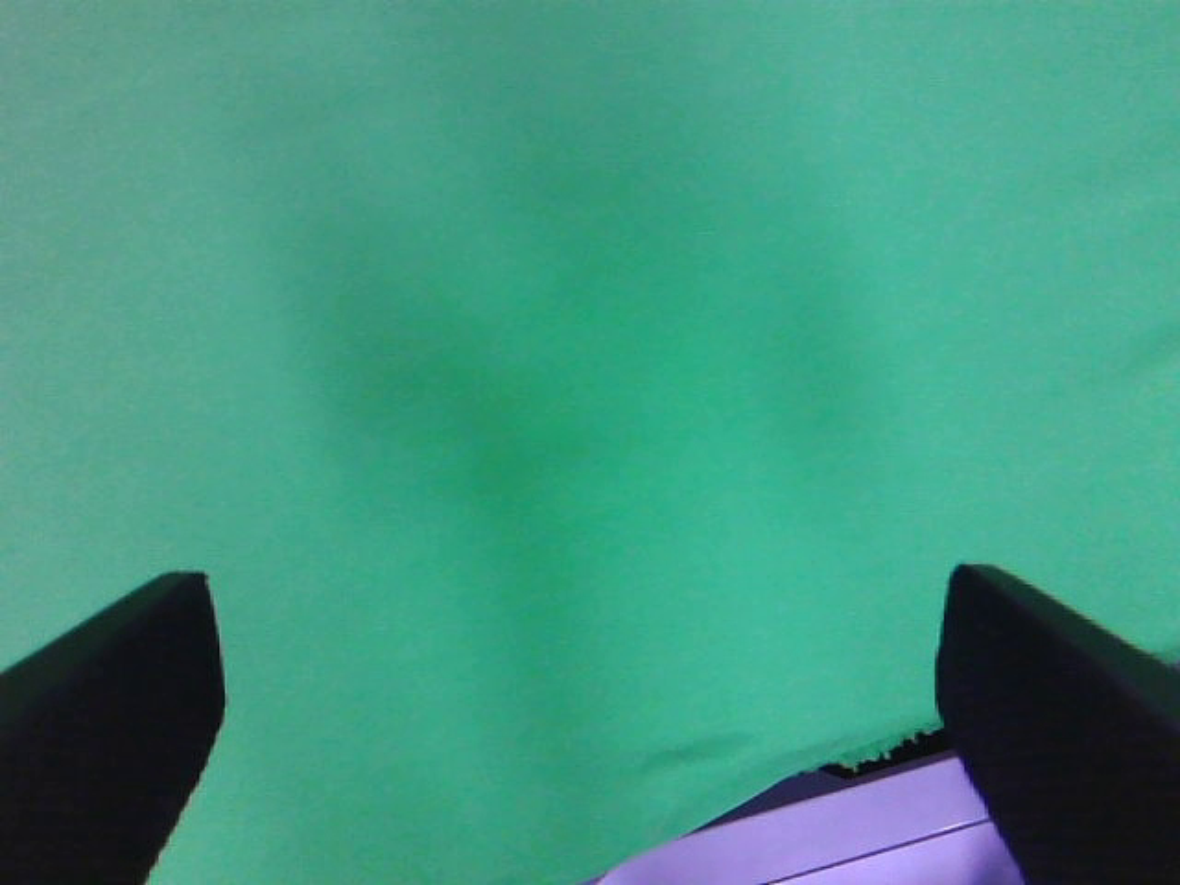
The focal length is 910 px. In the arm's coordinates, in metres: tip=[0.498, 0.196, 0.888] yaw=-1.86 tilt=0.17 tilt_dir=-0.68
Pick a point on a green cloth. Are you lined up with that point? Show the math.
Green cloth: at (576, 367)
Spot straight below the gripper: (543, 410)
Offset right in the image ≈ 0.009 m
Offset up in the image ≈ 0.012 m
Image right, in the arm's axes = (cos(yaw), sin(yaw)) = (cos(-1.86), sin(-1.86)) = (-0.285, -0.958)
Image up, in the arm's axes = (-sin(yaw), cos(yaw)) = (0.958, -0.285)
Move = offset right * image right + offset up * image up = 0.009 * (-0.285, -0.958) + 0.012 * (0.958, -0.285) = (0.009, -0.012) m
Goal = tip + move = (0.498, 0.196) + (0.009, -0.012) = (0.507, 0.184) m
Distance to move = sqrt(0.009^2 + (-0.012)^2) = 0.015 m
Lined up (within 0.02 m)? 0.015 < 0.02, so yes
